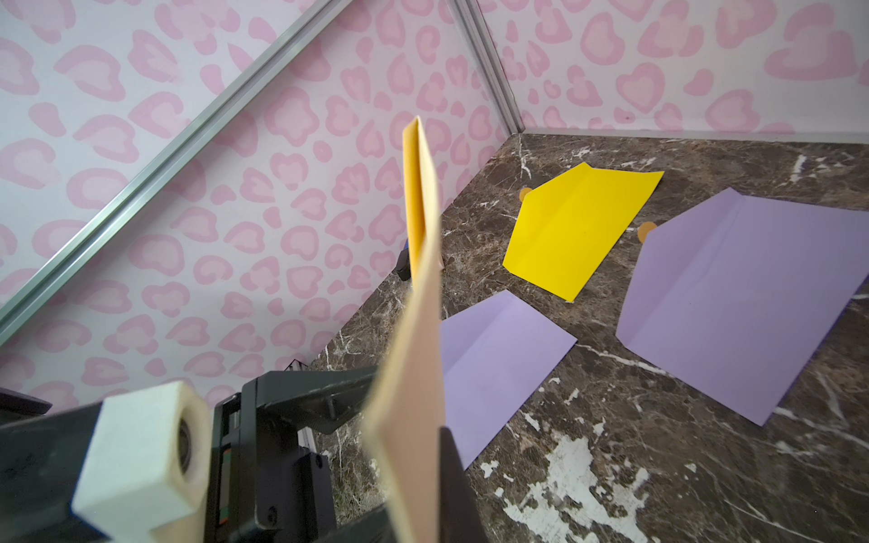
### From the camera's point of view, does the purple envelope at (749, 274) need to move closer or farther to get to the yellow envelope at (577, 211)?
Farther.

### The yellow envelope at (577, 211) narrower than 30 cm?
Yes.

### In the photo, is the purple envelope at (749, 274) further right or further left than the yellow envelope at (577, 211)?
Right.

